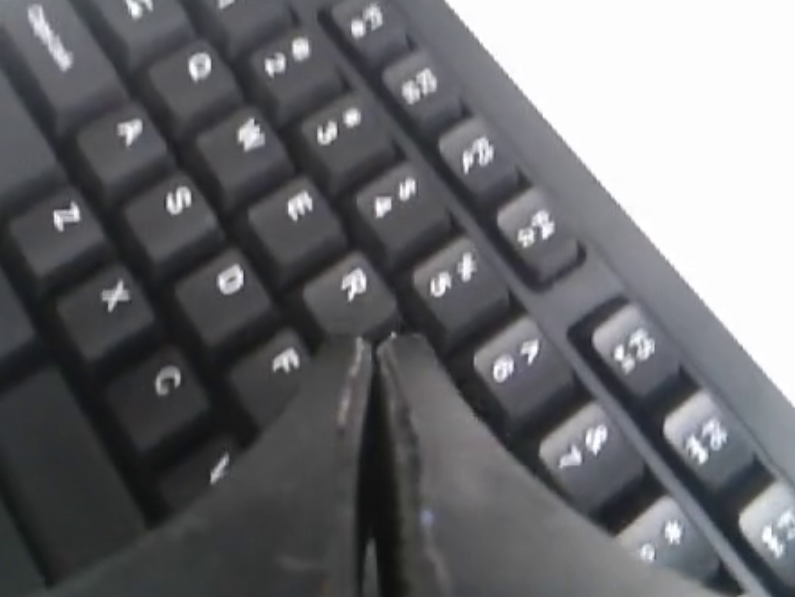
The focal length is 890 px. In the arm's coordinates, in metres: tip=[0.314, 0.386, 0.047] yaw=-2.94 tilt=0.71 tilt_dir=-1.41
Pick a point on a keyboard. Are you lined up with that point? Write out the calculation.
Keyboard: at (87, 217)
Going straight down, the gripper lands at: (355, 467)
Offset right in the picture ≈ -0.053 m
Offset up in the picture ≈ 0.046 m
Picture right, in the arm's axes = (cos(yaw), sin(yaw)) = (cos(-2.94), sin(-2.94)) = (-0.980, -0.200)
Picture up, in the arm's axes = (-sin(yaw), cos(yaw)) = (0.200, -0.980)
Move = offset right * picture right + offset up * picture up = -0.053 * (-0.980, -0.200) + 0.046 * (0.200, -0.980) = (0.061, -0.034) m
New position = tip + move = (0.314, 0.386) + (0.061, -0.034) = (0.375, 0.352) m
Length of the move = sqrt(0.061^2 + (-0.034)^2) = 0.070 m
Lined up (within 0.02 m)? 0.070 >= 0.02, so no
